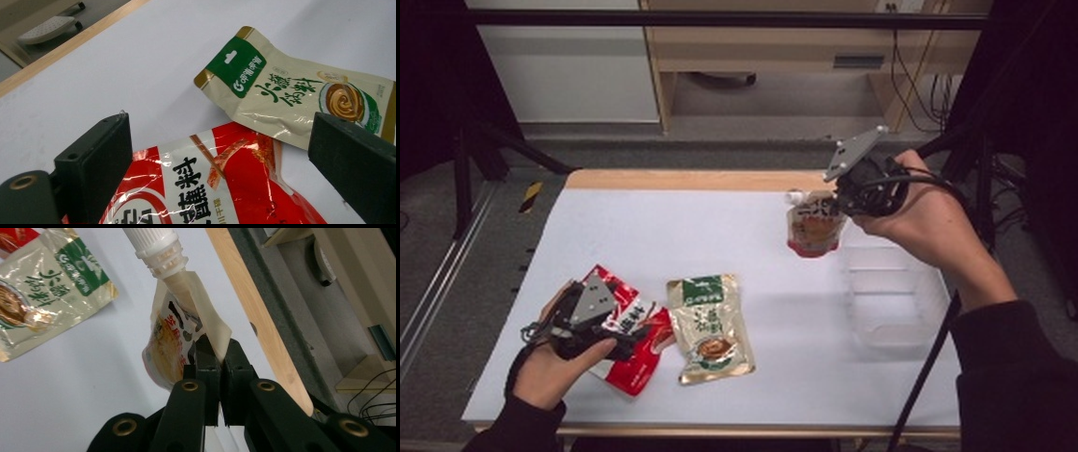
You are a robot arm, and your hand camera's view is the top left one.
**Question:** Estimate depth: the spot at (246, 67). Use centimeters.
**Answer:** 23.0 cm

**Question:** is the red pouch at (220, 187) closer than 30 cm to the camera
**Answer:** yes

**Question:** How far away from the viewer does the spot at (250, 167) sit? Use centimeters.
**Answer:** 17.0 cm

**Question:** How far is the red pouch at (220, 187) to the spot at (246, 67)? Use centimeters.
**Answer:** 12.9 cm

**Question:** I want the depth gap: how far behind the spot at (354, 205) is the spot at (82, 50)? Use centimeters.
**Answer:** 28.7 cm

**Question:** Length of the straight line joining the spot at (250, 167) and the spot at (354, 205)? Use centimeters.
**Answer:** 10.0 cm

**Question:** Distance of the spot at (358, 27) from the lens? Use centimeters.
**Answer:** 26.4 cm

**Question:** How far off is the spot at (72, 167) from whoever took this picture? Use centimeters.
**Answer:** 6.1 cm

